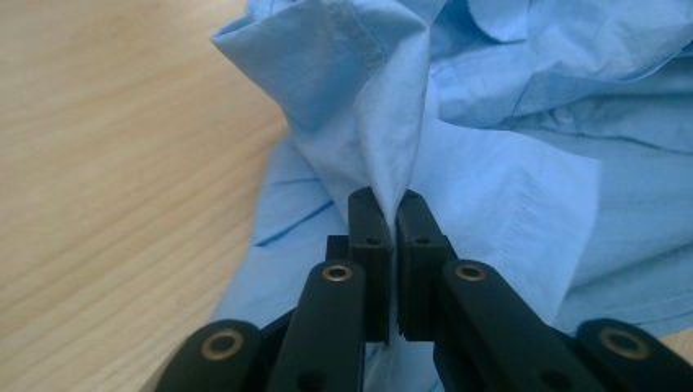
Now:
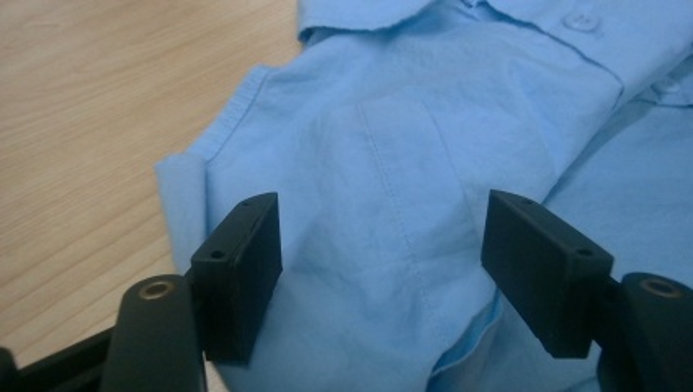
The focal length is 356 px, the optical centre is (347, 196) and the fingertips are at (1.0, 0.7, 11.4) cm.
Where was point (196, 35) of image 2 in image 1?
[152, 74]
